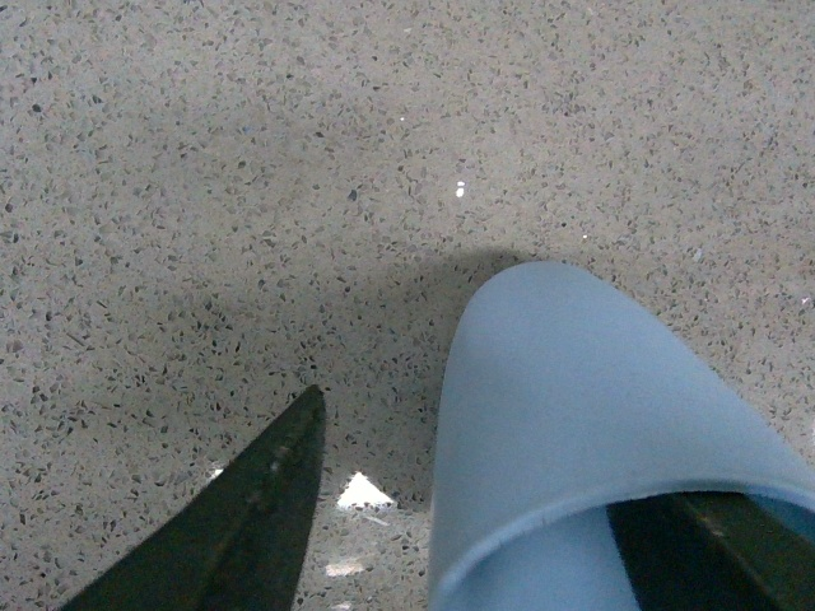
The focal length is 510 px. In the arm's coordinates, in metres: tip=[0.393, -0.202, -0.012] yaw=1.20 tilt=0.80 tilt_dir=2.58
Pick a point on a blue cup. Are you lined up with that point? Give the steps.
Blue cup: pixel (573, 407)
Where the gripper would land, going straight down: (451, 420)
Offset right in the picture ≈ 0.012 m
Offset up in the picture ≈ 0.002 m
Picture right, in the arm's axes = (cos(yaw), sin(yaw)) = (cos(1.20), sin(1.20)) = (0.362, 0.932)
Picture up, in the arm's axes = (-sin(yaw), cos(yaw)) = (-0.932, 0.362)
Move = offset right · picture right + offset up · picture up = 0.012 · (0.362, 0.932) + 0.002 · (-0.932, 0.362) = (0.002, 0.012) m
Goal = tip + move = (0.393, -0.202) + (0.002, 0.012) = (0.395, -0.190) m
Length of the move = √(0.002² + 0.012²) = 0.012 m
Lined up (within 0.02 m)? 0.012 < 0.02, so yes
